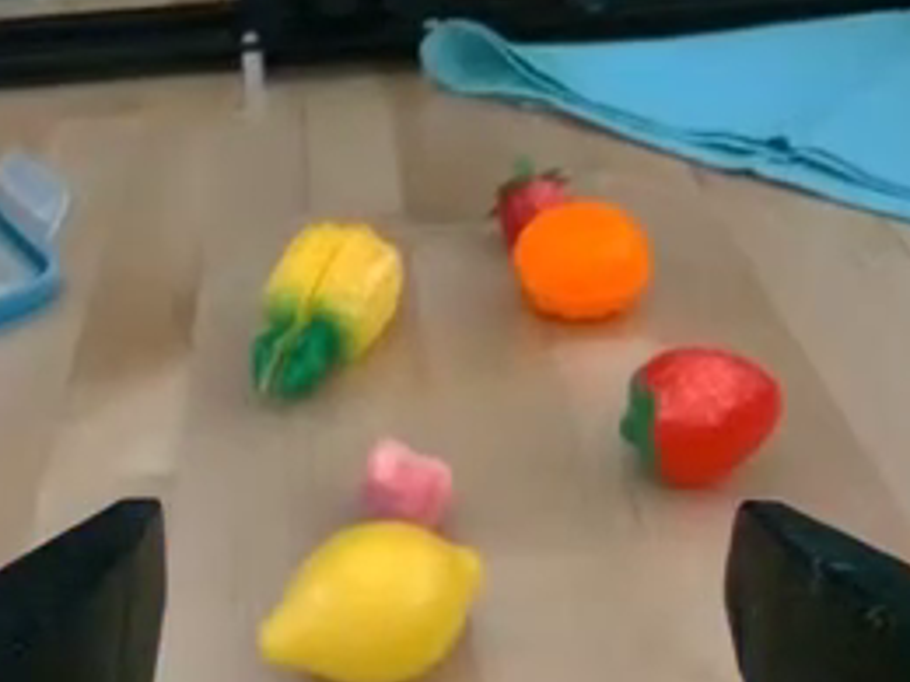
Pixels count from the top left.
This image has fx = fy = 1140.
need width of the small orange toy fruit at [586, 250]
0.053 m
